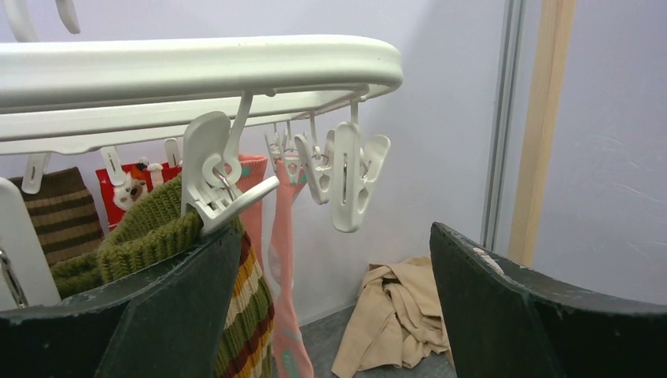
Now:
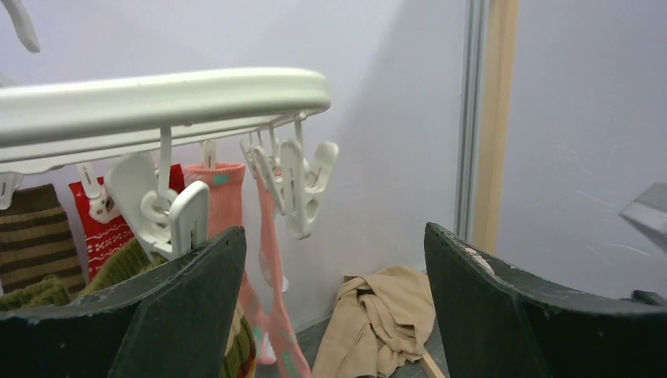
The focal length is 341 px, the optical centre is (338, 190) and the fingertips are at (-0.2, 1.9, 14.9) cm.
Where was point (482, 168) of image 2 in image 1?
[527, 159]
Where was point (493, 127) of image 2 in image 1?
[542, 115]
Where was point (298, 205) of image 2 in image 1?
[350, 194]
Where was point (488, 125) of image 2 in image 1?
[537, 113]
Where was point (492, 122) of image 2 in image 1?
[542, 110]
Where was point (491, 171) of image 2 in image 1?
[537, 162]
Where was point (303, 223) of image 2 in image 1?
[353, 214]
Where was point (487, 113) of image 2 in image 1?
[536, 100]
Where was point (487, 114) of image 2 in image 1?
[536, 101]
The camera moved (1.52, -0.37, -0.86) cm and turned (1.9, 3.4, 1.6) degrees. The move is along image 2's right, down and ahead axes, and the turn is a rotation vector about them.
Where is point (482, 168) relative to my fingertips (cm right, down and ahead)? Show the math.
In image 1: (527, 159)
Lens distortion: small
Corrected for the turn = (527, 159) rotated by (-1.9, -3.4, -1.6) degrees = (500, 166)
Parallax in x = 500 - 482 = 18 px
Pixels from centre = 500 - 338 = 162 px
Depth = (focal length * move right - pixels from centre * move ahead) / parallax = (341 * 1.52 - 162 * (-0.86)) / 18 = (518.32 - (-139.32)) / 18 = 657.64 / 18 = 36.5 cm
Right of the camera = (x - centre x) * depth / focal length = (482 - 338) * 36.5 / 341 = 15.4 cm
Down from the camera = (y - centre y) * depth / focal length = (168 - 190) * 36.5 / 341 = -2.4 cm
From the fingertips = (right, down, depth) - fingertips = (15.4, -2.4, 36.5) - (-0.2, 1.9, 14.9) = (15.6, -4.3, 21.6) cm
Between the fingers? no
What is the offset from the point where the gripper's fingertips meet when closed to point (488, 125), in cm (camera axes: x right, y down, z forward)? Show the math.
In image 1: (537, 113)
Lens distortion: small
Corrected for the turn = (537, 113) rotated by (-1.9, -3.4, -1.6) degrees = (508, 122)
Parallax in x = 508 - 488 = 20 px
Pixels from centre = 508 - 338 = 170 px
Depth = (focal length * move right - pixels from centre * move ahead) / parallax = (341 * 1.52 - 170 * (-0.86)) / 20 = (518.32 - (-146.2)) / 20 = 664.52 / 20 = 33.2 cm
Right of the camera = (x - centre x) * depth / focal length = (488 - 338) * 33.2 / 341 = 14.6 cm
Down from the camera = (y - centre y) * depth / focal length = (125 - 190) * 33.2 / 341 = -6.3 cm
From the fingertips = (right, down, depth) - fingertips = (14.6, -6.3, 33.2) - (-0.2, 1.9, 14.9) = (14.8, -8.2, 18.3) cm
Between the fingers? no
